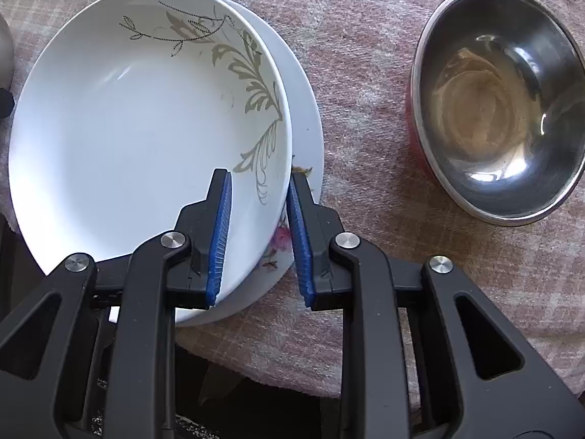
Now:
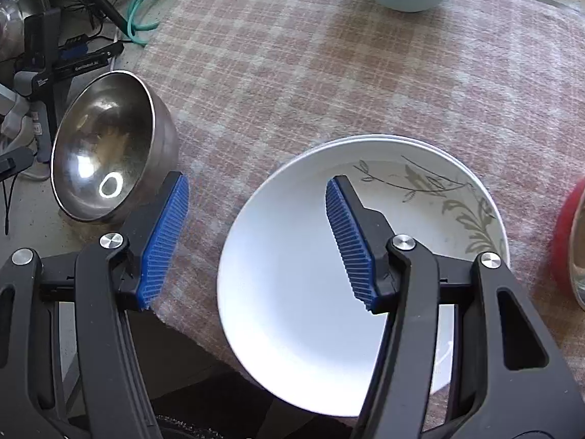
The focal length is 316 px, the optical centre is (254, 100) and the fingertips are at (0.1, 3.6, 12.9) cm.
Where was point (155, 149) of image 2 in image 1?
out of view
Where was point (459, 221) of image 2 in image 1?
[232, 69]
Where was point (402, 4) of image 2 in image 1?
out of view
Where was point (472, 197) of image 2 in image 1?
[236, 33]
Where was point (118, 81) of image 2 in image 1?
out of view
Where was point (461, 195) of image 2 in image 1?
[227, 36]
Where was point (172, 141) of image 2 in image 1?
out of view
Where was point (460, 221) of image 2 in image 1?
[234, 69]
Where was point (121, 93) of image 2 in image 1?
out of view
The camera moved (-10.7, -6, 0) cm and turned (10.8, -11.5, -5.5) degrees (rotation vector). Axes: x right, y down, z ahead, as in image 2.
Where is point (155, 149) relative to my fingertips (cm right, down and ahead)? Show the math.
In image 1: out of view, so can't triangulate
Depth ≈ 22.9 cm
Right of the camera ≈ -7.4 cm
Down from the camera ≈ 3.8 cm
Offset = (right, down, depth) - fingertips = (-7.4, 3.8, 22.9) - (0.1, 3.6, 12.9) = (-7.5, 0.2, 10.0) cm
Between the fingers? no
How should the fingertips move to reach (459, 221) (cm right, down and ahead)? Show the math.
In image 1: (232, 69)
Lens distortion: too large to triangulate
Depth ≈ 15.5 cm
Right of the camera ≈ 12.8 cm
Down from the camera ≈ 7.5 cm
Offset = (right, down, depth) - fingertips = (12.8, 7.5, 15.5) - (0.1, 3.6, 12.9) = (12.7, 3.9, 2.6) cm
Between the fingers? no
